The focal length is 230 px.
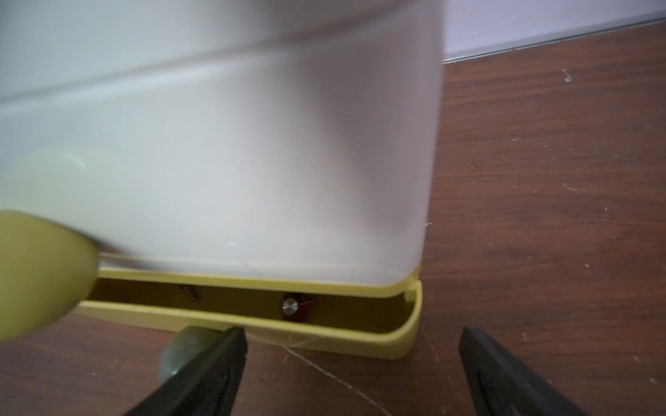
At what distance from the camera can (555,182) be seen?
158mm

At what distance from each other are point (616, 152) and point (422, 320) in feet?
0.585

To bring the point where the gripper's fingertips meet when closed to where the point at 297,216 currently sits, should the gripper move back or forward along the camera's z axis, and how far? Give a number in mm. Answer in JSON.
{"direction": "back", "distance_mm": 43}

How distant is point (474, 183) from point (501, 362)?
0.126m

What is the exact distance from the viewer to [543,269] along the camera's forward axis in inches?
5.14

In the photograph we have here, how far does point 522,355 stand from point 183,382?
0.463ft

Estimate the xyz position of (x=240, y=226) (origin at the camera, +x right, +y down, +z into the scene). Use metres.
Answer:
(-0.025, 0.004, 0.055)

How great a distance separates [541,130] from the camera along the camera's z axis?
0.186 meters

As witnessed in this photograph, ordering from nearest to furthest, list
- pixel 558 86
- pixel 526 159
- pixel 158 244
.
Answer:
pixel 158 244 → pixel 526 159 → pixel 558 86

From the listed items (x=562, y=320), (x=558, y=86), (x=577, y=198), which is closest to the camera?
(x=562, y=320)

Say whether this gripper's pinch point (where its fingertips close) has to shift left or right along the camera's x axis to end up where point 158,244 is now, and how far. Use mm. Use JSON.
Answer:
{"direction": "left", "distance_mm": 51}

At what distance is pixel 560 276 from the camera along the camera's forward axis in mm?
127

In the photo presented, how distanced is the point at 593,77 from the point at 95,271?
35.1 cm

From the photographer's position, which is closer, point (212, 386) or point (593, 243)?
point (212, 386)

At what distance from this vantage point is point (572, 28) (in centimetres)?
25.7

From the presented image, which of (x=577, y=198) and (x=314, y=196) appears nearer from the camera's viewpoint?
(x=314, y=196)

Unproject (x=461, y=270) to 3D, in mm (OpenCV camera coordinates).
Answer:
(70, 34, 139)

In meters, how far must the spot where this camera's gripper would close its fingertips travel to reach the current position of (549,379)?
0.095

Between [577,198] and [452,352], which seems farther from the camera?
[577,198]

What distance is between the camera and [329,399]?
0.387 feet

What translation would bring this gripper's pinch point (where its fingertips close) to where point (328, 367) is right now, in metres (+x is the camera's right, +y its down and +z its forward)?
(-0.009, 0.029, 0.030)

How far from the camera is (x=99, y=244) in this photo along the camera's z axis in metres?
0.065

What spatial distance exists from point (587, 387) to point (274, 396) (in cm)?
14.6

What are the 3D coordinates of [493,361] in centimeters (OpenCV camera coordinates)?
(4.7, 4.4, 7.3)

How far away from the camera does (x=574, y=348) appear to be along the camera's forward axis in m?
0.110

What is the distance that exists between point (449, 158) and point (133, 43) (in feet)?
0.632

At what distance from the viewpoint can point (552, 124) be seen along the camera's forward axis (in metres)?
0.188
